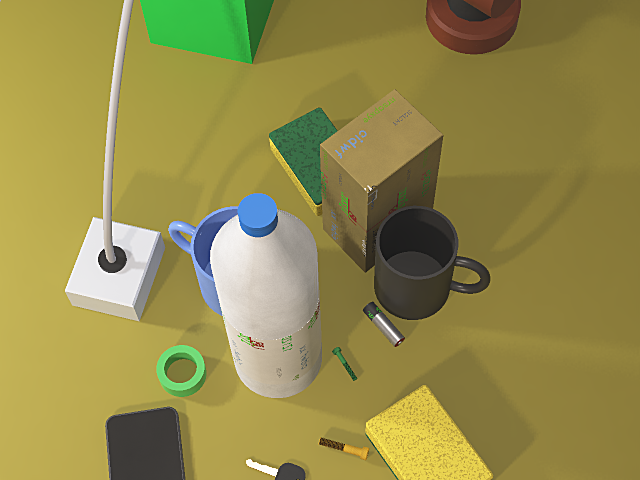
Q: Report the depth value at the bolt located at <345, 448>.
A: 112.4 centimeters
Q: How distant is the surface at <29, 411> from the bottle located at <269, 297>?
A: 34.5 centimeters
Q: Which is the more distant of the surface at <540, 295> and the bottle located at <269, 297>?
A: the surface at <540, 295>
